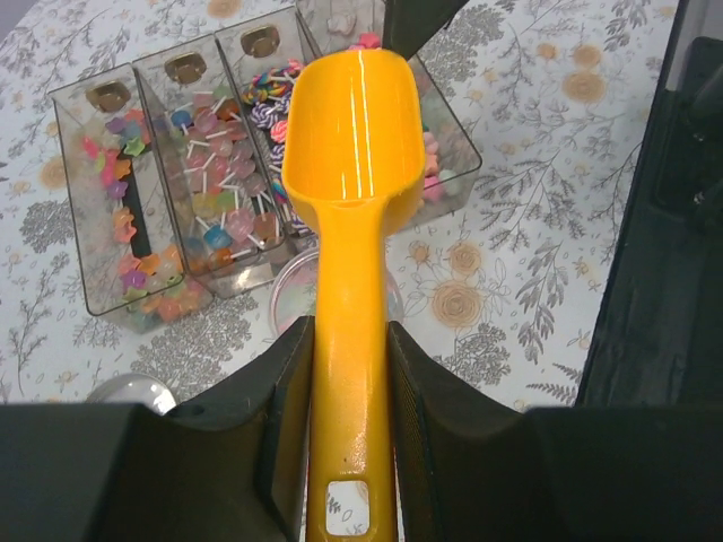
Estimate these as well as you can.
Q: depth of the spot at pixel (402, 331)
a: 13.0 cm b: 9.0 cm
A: a
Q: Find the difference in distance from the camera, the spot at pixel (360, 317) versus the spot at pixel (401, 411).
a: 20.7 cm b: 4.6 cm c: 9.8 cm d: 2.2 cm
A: b
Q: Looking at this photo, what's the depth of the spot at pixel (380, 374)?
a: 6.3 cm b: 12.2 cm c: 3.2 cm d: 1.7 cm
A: b
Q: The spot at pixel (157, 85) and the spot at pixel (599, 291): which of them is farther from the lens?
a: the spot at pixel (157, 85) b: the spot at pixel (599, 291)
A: a
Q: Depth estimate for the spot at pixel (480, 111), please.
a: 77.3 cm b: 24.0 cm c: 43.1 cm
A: c
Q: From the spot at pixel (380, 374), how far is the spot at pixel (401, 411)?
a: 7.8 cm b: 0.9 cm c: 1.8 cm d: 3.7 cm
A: d
